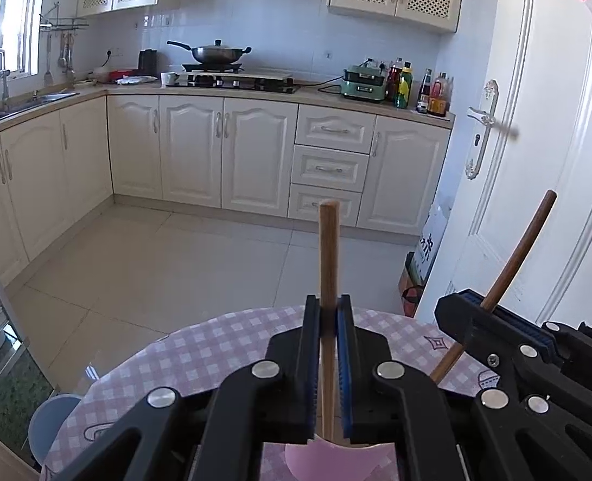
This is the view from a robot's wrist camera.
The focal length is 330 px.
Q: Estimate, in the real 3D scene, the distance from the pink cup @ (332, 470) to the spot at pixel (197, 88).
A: 182.5 cm
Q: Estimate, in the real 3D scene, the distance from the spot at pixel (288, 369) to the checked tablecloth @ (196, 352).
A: 29.8 cm
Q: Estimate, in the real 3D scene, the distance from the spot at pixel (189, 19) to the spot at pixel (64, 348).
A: 209.2 cm
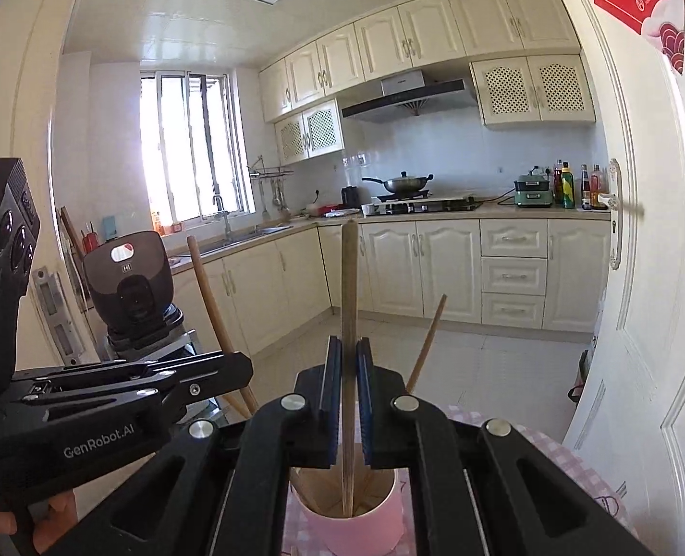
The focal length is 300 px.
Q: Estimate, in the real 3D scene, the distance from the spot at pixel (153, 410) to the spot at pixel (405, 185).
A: 205.0 cm
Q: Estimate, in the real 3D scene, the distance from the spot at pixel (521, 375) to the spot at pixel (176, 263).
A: 192.7 cm
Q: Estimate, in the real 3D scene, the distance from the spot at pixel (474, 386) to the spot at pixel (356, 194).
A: 182.0 cm
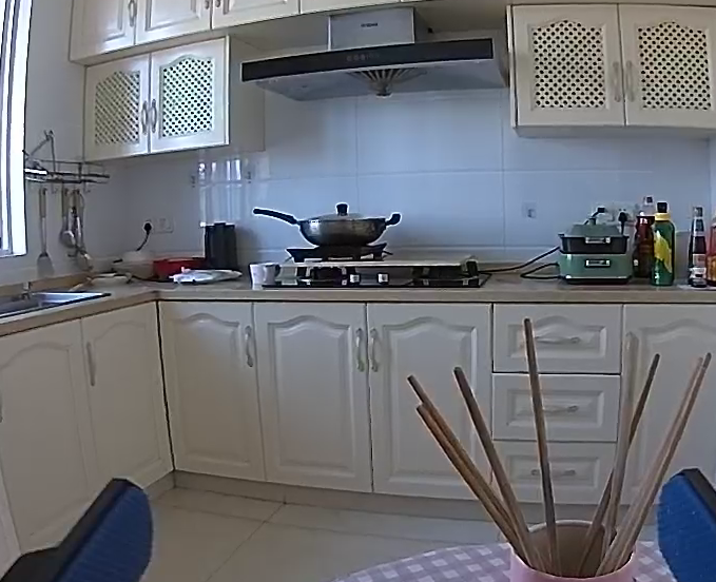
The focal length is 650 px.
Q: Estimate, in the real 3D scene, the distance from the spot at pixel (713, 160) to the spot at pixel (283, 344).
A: 167.3 cm
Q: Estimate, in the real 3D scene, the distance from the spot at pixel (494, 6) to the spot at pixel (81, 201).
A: 186.3 cm
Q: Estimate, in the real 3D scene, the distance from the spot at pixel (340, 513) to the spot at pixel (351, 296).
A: 75.0 cm
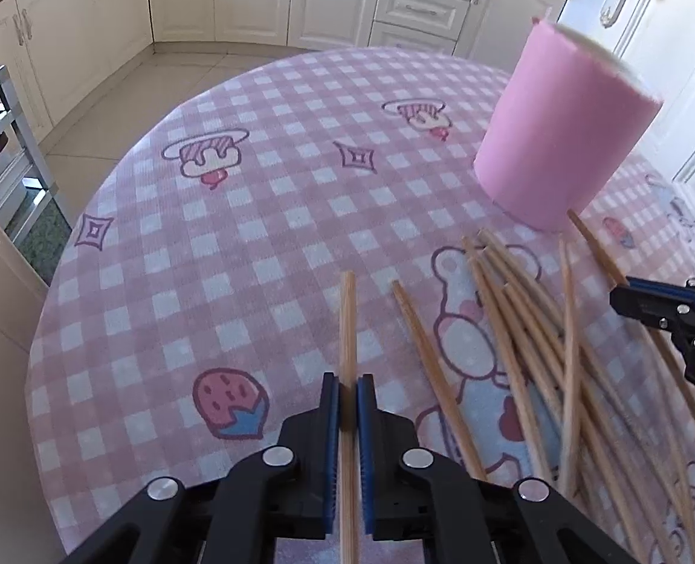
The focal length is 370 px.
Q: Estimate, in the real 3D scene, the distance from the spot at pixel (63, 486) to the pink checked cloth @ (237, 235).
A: 13.8 cm
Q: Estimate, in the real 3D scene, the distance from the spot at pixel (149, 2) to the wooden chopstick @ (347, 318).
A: 219.3 cm
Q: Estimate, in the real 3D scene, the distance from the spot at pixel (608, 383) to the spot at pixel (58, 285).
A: 27.7 cm
